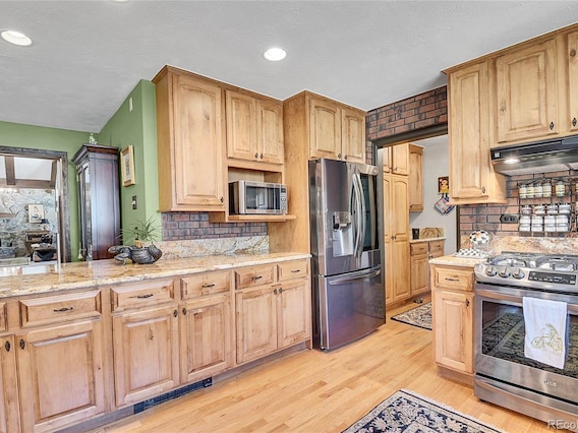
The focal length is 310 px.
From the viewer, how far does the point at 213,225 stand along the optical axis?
123 inches

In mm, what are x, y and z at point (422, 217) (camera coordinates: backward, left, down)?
(-5583, -2382, 11)

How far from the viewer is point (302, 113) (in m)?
3.11

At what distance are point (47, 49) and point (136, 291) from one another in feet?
5.91

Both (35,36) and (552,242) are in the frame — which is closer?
(35,36)

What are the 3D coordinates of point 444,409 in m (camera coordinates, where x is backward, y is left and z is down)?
(-2.03, -1.00, 1.25)

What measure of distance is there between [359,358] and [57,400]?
2230 millimetres

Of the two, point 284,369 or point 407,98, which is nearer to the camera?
point 284,369

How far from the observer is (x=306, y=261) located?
2.98 metres

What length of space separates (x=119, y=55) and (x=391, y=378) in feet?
10.5

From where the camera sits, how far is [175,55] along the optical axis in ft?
7.58

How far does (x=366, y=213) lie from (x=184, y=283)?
1.96 metres

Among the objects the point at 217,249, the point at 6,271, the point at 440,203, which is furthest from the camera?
the point at 440,203

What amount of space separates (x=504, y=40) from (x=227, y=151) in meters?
2.27

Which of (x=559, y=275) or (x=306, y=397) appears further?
(x=306, y=397)

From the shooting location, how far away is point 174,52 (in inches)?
89.3

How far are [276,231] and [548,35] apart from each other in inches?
106

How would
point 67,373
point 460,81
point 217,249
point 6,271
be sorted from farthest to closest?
point 217,249 → point 460,81 → point 6,271 → point 67,373

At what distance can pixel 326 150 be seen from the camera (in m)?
3.24

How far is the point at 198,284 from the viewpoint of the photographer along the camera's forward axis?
227cm

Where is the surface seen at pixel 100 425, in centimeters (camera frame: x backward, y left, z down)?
(-194, 117, 130)

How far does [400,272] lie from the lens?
4286mm

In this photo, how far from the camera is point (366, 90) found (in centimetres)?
307
